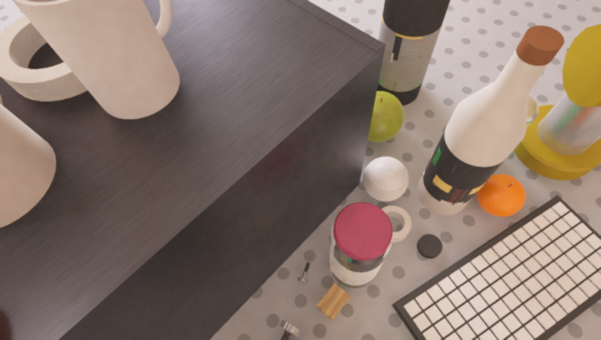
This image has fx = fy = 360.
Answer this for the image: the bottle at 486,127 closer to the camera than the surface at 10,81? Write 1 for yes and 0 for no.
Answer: 0
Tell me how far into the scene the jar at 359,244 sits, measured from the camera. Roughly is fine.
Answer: 377 millimetres
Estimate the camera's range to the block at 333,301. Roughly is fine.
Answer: 478 millimetres
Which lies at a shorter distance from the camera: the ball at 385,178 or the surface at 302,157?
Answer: the surface at 302,157
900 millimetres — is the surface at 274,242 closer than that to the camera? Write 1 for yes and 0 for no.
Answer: 1
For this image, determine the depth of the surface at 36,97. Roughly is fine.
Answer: 326 millimetres
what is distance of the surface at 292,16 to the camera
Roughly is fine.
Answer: 366 millimetres
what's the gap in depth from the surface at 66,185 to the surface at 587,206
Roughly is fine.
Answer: 254 millimetres
